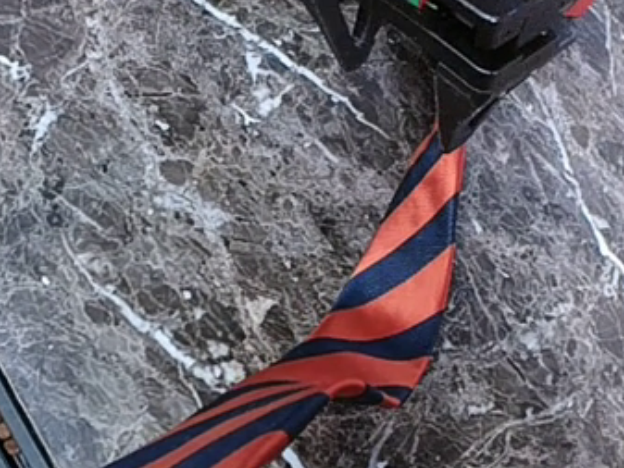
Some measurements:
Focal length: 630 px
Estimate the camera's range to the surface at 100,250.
305 millimeters from the camera.

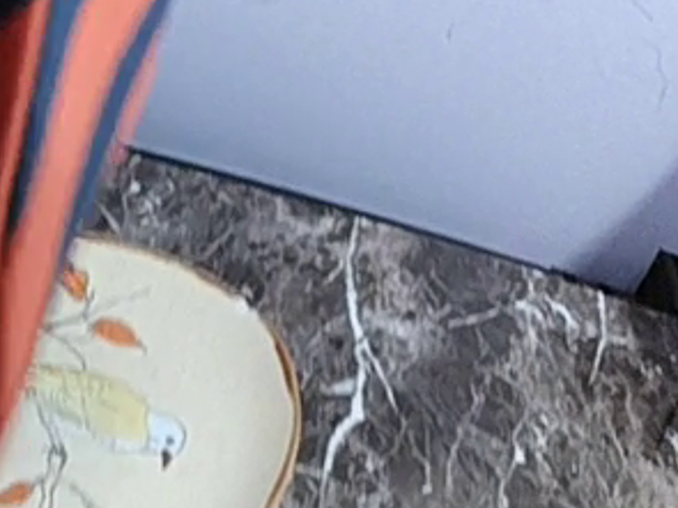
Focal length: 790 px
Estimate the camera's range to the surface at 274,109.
547 millimeters from the camera.

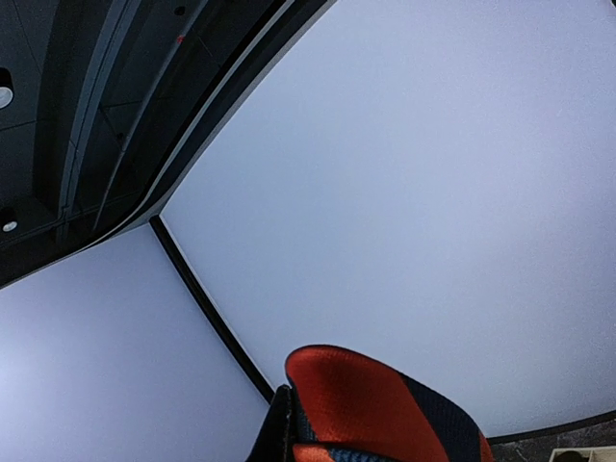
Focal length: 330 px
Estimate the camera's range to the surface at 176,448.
748 millimeters from the camera.

